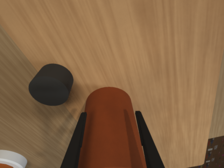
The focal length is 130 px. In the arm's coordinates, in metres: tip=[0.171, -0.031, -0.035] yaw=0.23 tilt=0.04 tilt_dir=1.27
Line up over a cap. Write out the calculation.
Cap: at (51, 85)
Spot straight below the gripper: (109, 79)
Gap right in the picture ≈ -0.068 m
Gap up in the picture ≈ 0.015 m (measured parallel to the ground, though from here the point appears below the landing spot)
Picture right, in the arm's axes = (cos(yaw), sin(yaw)) = (cos(0.23), sin(0.23)) = (0.974, 0.228)
Picture up, in the arm's axes = (-sin(yaw), cos(yaw)) = (-0.228, 0.974)
Move = gap right × picture right + gap up × picture up = -0.068 × (0.974, 0.228) + 0.015 × (-0.228, 0.974) = (-0.070, -0.001) m
Goal = tip + move = (0.171, -0.031) + (-0.070, -0.001) = (0.101, -0.032) m
Distance to move = √((-0.070)² + (-0.001)²) = 0.070 m
Lined up to begin with (within 0.02 m)? 0.070 ≥ 0.02, so no
